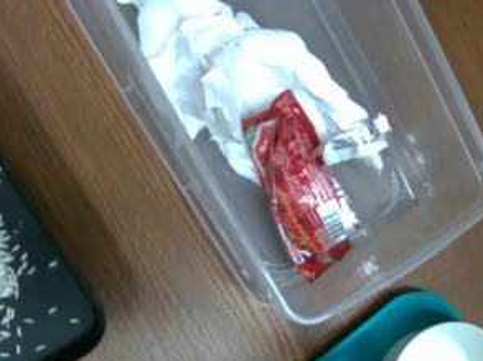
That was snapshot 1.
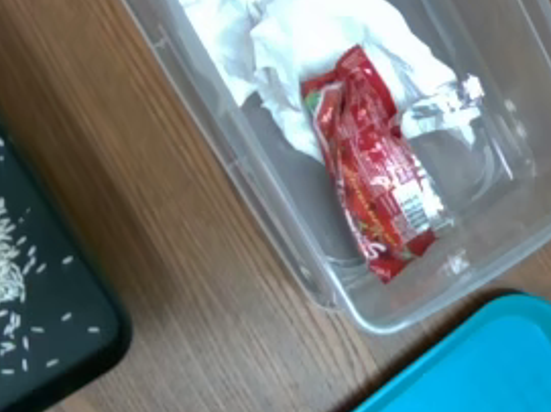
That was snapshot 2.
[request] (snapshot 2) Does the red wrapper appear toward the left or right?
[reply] Right.
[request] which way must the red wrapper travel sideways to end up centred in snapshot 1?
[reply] Left.
